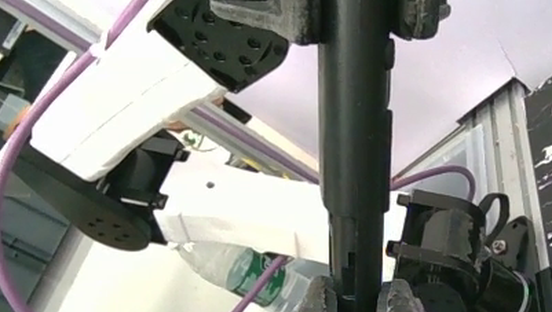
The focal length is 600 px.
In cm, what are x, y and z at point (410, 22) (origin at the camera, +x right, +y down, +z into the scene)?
(2.5, -2.5, 11.2)

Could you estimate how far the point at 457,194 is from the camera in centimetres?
70.0

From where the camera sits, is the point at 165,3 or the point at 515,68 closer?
the point at 165,3

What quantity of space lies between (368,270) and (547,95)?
608mm

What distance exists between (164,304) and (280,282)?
1.251 m

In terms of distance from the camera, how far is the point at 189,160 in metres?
0.501

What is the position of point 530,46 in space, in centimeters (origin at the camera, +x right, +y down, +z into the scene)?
(29.9, -13.2, 67.6)

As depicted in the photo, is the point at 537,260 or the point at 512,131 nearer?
the point at 537,260

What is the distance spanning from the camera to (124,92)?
395 millimetres

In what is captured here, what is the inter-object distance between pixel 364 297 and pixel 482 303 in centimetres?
38.3

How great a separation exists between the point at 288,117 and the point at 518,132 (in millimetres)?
305

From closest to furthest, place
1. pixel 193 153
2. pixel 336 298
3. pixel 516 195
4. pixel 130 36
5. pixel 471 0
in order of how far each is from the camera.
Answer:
pixel 336 298 → pixel 130 36 → pixel 193 153 → pixel 516 195 → pixel 471 0

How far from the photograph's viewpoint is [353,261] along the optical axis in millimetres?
122

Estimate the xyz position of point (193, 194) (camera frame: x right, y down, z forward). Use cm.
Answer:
(-6.2, 3.1, 48.6)

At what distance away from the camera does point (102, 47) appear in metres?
0.397

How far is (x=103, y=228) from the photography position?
498 mm

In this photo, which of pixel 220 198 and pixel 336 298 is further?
pixel 220 198

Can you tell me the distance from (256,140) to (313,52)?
0.476ft

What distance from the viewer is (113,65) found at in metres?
0.383

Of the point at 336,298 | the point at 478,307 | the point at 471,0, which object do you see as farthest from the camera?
the point at 471,0

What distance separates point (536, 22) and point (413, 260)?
1.232ft

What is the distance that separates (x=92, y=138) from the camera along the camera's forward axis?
1.424ft

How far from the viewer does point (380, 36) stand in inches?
4.37
